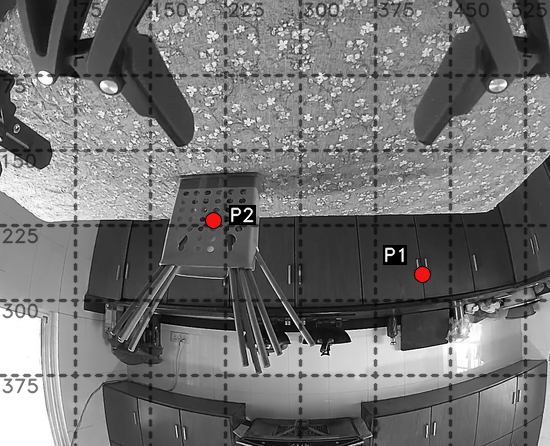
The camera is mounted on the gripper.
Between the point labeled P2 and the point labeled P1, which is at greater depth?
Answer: the point labeled P1
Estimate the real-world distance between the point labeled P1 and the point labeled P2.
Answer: 1.45 m
